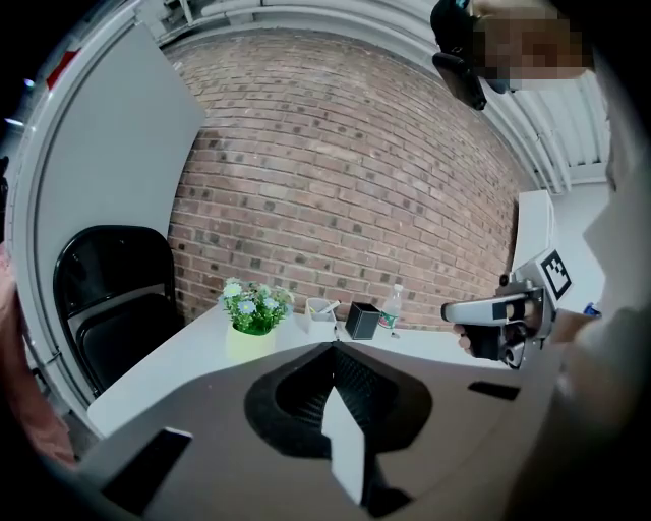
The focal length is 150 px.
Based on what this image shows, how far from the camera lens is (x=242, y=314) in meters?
0.291

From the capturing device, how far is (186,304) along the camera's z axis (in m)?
0.566

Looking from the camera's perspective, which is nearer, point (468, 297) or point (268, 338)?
point (268, 338)

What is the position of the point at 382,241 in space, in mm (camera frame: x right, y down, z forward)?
(243, -85, 640)

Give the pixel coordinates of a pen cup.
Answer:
[321,319]

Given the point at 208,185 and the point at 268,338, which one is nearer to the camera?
the point at 268,338

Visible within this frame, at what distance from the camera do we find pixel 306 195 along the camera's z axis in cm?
57.5

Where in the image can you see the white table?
(184, 362)

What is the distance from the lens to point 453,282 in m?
0.726

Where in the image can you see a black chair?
(112, 294)

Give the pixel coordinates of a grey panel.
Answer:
(112,152)

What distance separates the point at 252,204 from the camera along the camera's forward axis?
554 mm

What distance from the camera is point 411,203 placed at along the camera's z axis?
633 millimetres

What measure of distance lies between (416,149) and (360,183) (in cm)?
38.2

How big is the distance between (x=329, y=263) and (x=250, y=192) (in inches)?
16.80

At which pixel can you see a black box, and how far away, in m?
[362,320], 0.506 m

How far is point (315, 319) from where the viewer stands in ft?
1.750

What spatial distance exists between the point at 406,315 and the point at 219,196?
3.361 feet

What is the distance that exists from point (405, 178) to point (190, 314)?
1.203m

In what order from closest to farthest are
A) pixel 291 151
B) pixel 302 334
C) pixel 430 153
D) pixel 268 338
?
1. pixel 268 338
2. pixel 302 334
3. pixel 291 151
4. pixel 430 153

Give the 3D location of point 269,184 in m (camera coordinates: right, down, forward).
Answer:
(-0.229, -0.304, 0.551)

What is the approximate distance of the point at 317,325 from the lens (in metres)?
0.478

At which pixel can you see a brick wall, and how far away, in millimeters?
[337, 184], 583 millimeters
